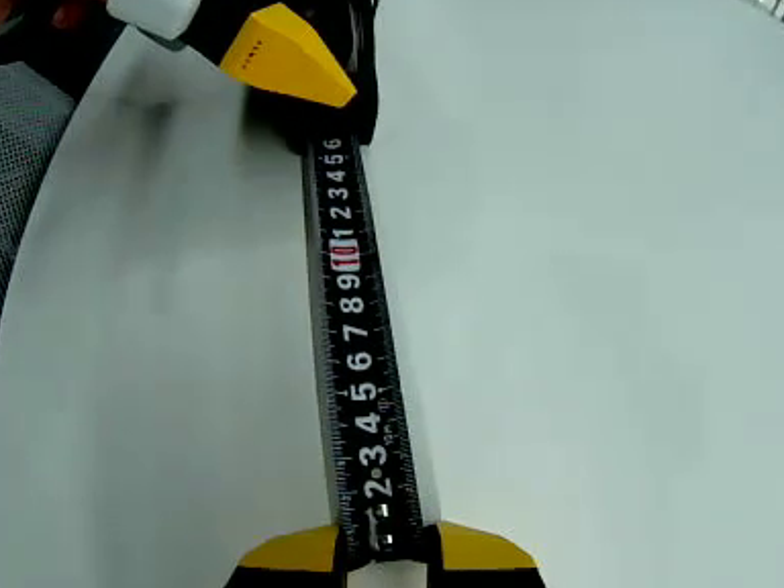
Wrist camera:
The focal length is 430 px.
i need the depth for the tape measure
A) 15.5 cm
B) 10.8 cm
B) 10.8 cm
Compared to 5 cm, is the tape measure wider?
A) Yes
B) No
B) No
